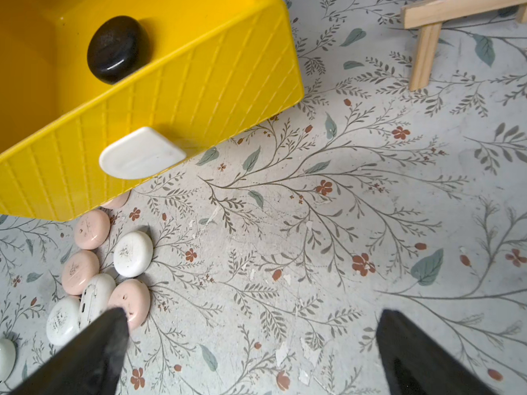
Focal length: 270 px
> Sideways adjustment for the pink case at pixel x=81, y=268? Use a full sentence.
In the left-right direction, the pink case at pixel x=81, y=268 is displaced from the claw by 215 mm left.
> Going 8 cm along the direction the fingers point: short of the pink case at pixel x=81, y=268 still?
yes
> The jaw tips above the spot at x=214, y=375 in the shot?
Yes.
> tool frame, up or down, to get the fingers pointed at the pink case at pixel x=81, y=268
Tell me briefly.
It's down.
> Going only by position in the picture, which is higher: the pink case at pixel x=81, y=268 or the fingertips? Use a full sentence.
In the picture, the pink case at pixel x=81, y=268 appears higher than the fingertips.
